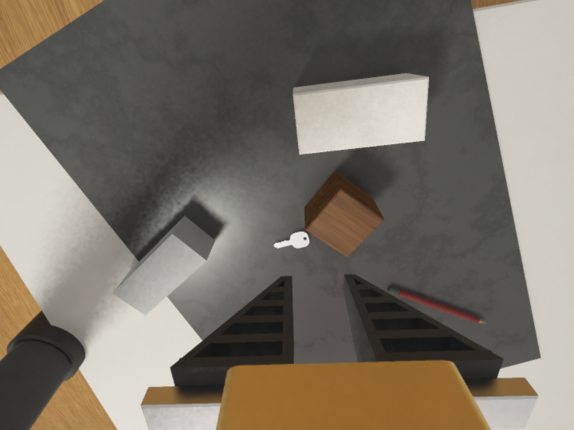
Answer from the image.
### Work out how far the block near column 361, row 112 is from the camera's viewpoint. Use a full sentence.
In camera coordinates, the block near column 361, row 112 has a depth of 242mm.

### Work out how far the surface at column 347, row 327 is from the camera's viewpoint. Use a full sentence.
In camera coordinates, the surface at column 347, row 327 has a depth of 412mm.

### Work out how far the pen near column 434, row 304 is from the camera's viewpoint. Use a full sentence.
In camera coordinates, the pen near column 434, row 304 has a depth of 383mm.

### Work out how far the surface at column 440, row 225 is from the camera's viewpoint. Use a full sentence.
In camera coordinates, the surface at column 440, row 225 has a depth of 344mm.

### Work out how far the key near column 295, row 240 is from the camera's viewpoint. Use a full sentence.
In camera coordinates, the key near column 295, row 240 has a depth of 353mm.

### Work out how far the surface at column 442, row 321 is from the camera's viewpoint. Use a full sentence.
In camera coordinates, the surface at column 442, row 321 has a depth of 403mm.

